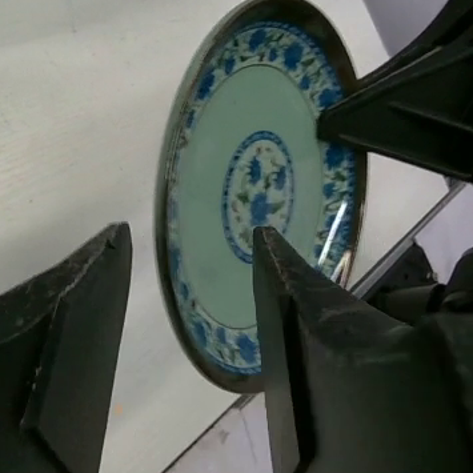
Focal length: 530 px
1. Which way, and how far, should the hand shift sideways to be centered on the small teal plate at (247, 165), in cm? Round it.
Right 2 cm.
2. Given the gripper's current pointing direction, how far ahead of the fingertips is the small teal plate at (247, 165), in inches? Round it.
2 in.
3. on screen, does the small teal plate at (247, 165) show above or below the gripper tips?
Above.
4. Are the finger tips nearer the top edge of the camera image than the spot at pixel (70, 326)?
Yes.
